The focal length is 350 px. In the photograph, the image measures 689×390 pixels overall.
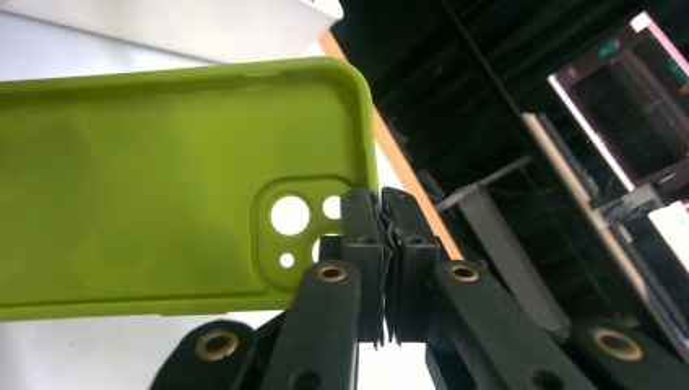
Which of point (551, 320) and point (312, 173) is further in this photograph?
point (551, 320)

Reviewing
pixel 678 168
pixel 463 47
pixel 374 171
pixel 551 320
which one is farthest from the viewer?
pixel 551 320

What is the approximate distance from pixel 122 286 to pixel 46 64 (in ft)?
0.644

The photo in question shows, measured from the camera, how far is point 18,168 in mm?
99

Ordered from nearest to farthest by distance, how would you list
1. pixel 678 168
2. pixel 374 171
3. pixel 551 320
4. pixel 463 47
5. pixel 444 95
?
pixel 374 171 → pixel 463 47 → pixel 678 168 → pixel 551 320 → pixel 444 95

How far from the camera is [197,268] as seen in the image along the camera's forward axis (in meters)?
0.096

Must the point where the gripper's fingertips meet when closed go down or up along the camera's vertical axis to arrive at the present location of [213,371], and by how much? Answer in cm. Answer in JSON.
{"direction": "down", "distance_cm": 1.8}

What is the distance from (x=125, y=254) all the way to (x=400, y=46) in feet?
4.991

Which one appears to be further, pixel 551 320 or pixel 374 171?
pixel 551 320

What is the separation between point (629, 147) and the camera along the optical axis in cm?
132.2

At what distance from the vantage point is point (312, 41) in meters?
0.336

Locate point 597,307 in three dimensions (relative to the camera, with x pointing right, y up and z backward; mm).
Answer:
(1217, -544, -1683)

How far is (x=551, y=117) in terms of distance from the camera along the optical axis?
4.891 feet

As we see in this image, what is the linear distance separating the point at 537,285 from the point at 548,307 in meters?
0.107

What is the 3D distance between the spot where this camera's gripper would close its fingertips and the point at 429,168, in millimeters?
2128

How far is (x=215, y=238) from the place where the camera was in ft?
0.317

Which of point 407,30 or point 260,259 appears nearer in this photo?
point 260,259

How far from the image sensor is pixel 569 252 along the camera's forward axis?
1.698 m

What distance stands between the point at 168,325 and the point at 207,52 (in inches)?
8.69

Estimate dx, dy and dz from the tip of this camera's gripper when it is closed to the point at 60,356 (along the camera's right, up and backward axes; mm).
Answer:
(-132, -64, -41)

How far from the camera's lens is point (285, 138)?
97 millimetres

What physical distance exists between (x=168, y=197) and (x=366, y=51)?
5.140ft

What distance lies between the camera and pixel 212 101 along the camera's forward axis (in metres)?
0.099

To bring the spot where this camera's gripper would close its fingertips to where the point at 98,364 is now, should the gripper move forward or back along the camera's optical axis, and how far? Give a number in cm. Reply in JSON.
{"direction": "forward", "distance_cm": 4.8}

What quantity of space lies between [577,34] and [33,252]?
6.511ft

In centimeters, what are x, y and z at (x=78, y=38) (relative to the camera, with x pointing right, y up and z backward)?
(-17.8, 10.5, -23.5)

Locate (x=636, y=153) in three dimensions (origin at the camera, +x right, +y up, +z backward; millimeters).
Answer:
(1097, 155, -1315)
